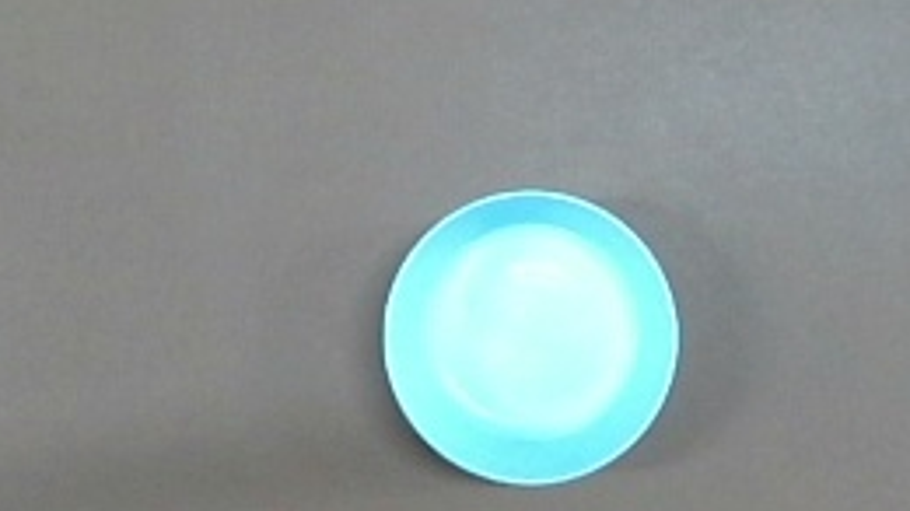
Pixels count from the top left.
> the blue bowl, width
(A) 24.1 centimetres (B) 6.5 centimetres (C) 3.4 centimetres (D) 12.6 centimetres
D
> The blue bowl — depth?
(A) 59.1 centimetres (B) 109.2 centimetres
A
